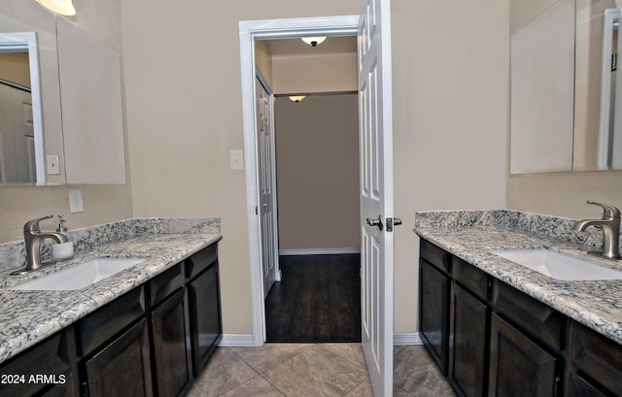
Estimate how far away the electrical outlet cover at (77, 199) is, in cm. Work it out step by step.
Opposite edges: (75, 189), (77, 213)
Physical span ≈ 12.3 cm
Apparent span = √((77 − 75)² + (213 − 189)²) = 24 px
Focal length ≈ 290 px
Distance from the camera = focal length × physical span ÷ apparent span = 290 × 12.3 ÷ 24 = 148.6 cm
